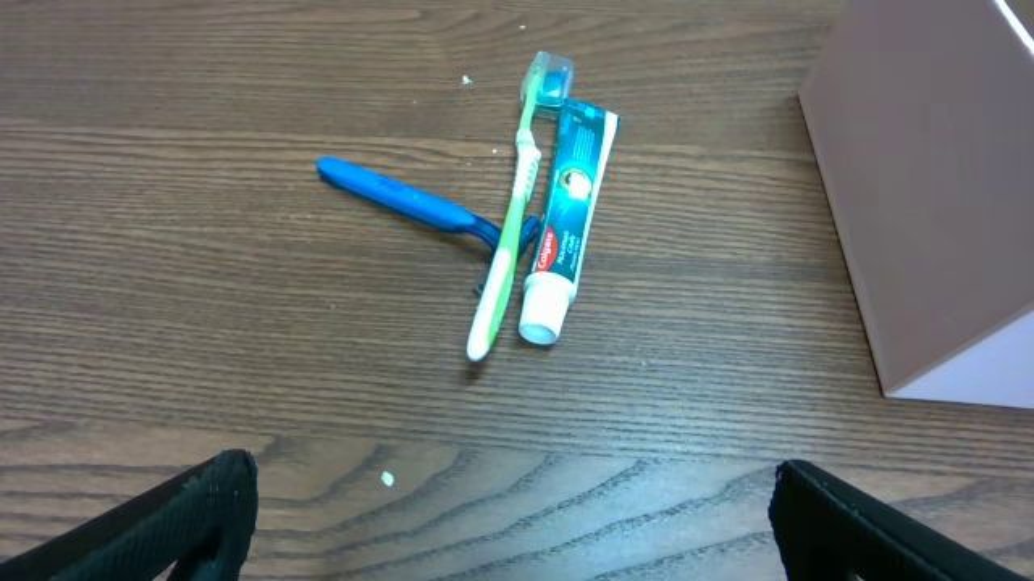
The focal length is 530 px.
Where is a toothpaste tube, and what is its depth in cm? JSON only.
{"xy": [587, 129], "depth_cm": 25.8}
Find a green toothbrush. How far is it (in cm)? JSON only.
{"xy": [551, 71], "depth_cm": 29.2}
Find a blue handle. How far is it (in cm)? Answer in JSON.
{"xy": [367, 184], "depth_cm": 24.2}
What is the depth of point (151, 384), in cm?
20.3
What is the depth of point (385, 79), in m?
0.304
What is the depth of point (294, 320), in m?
0.218
